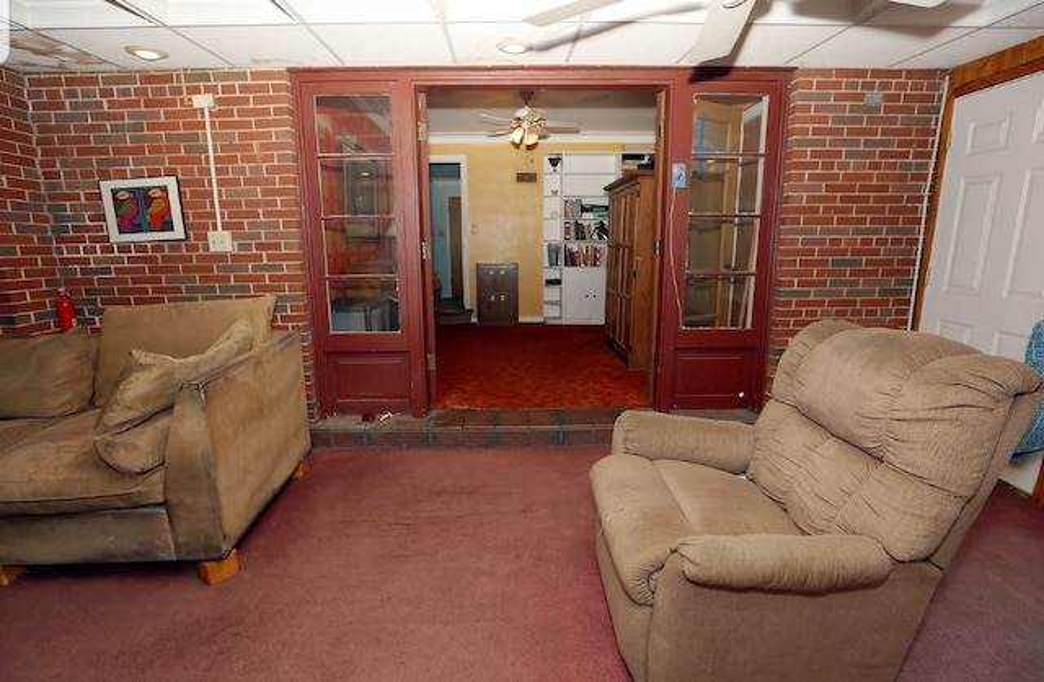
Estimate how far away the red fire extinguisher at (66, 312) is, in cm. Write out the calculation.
Opposite edges: (63, 287), (69, 330)
Physical span ≈ 26.3 cm
Apparent span = √((69 - 63)² + (330 - 287)²) = 43 px
Focal length ≈ 510 px
Distance from the camera = focal length · physical span / apparent span = 510 · 26.3 / 43 = 311.9 cm
